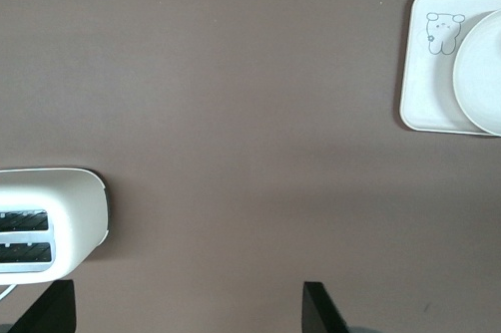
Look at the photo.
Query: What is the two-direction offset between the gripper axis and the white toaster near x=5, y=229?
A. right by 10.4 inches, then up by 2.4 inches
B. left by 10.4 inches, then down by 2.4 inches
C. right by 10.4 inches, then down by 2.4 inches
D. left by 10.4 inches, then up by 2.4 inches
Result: B
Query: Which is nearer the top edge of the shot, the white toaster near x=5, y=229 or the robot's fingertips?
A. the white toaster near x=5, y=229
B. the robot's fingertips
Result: A
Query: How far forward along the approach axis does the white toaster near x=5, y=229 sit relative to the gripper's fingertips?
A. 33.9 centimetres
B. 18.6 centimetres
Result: A
